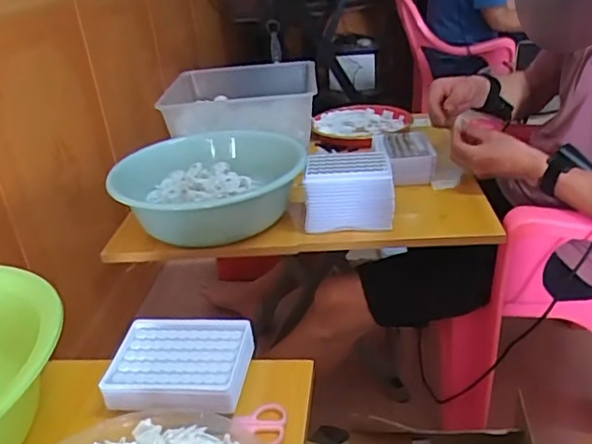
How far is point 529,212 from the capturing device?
2.673 feet

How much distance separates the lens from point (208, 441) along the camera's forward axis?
1.540ft

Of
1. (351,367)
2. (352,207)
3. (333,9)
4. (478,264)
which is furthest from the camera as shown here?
(333,9)

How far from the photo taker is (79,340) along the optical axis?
133.3 centimetres

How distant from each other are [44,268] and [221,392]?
84.8 centimetres

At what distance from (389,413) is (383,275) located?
391 millimetres

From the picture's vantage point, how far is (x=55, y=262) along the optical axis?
1.241m

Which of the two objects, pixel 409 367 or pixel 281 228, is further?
pixel 409 367

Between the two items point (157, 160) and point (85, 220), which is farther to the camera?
point (85, 220)

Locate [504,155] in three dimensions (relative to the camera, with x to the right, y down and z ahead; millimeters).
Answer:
(321, -101, 862)

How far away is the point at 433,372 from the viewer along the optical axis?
1.123 meters

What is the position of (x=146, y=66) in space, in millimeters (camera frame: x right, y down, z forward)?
(-418, -434, 1588)

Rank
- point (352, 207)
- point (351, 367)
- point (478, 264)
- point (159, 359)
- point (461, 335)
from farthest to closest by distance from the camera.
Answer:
point (351, 367) → point (461, 335) → point (478, 264) → point (352, 207) → point (159, 359)

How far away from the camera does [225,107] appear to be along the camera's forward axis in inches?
40.96

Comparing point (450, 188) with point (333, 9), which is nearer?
point (450, 188)

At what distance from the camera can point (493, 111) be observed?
109.2 cm

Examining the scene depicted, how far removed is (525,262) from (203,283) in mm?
871

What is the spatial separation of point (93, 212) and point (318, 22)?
1375mm

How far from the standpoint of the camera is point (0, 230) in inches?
41.03

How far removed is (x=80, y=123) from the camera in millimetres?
1242

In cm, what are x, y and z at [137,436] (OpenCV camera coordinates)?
(-13.9, 18.8, 49.5)

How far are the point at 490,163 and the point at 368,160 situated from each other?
0.626 ft

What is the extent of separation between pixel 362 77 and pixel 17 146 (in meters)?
2.054
